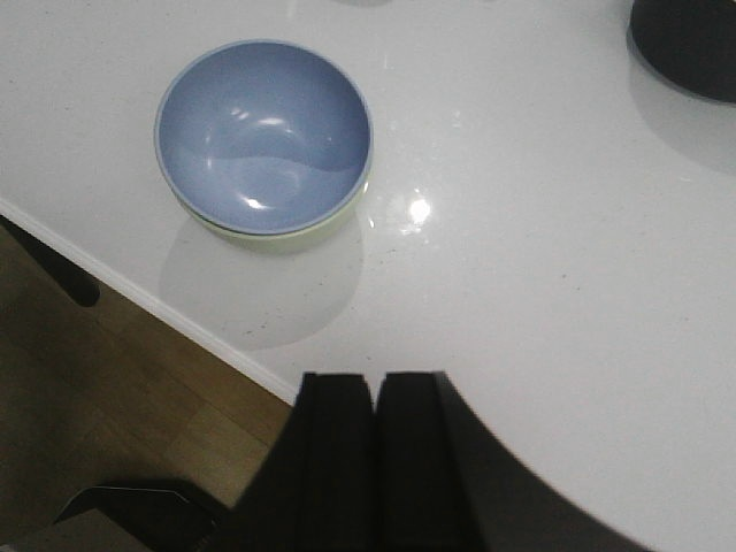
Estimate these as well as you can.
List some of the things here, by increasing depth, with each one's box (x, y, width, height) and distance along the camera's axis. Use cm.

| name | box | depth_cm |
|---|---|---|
| blue bowl | [155, 40, 216, 198] | 42.0 |
| black round container | [630, 0, 106, 102] | 43.9 |

